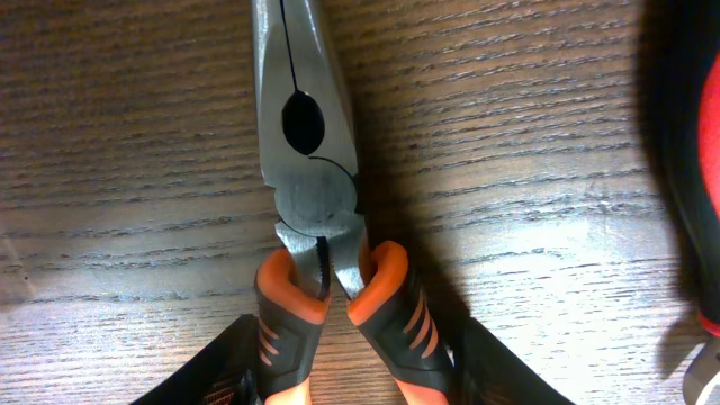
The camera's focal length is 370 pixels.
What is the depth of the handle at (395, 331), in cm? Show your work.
Real span ≈ 1.5 cm
Edge pixels: (369, 342), (431, 317)
Span in the image = sqrt((431 - 369)^2 + (342 - 317)^2) = 67 px
Depth = focal length * real span / span in the image = 370 * 1.5 / 67 = 8.3 cm
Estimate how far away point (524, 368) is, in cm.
6.6
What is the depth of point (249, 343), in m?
0.08
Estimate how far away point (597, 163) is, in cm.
7.9
